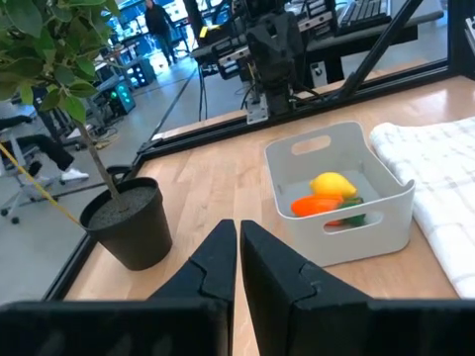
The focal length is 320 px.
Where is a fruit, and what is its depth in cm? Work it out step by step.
Location: (330, 184)
Endpoints: (311, 181), (354, 187)
Size in the image = sqrt((354 - 311)^2 + (187 - 181)^2) = 43 px
Physical size ≈ 5.5 cm
Distance from the camera = focal length * physical size / size in the image = 320 * 5.5 / 43 = 40.9 cm
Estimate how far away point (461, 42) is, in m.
0.610
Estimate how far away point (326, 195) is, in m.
0.415
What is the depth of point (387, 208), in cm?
30.5
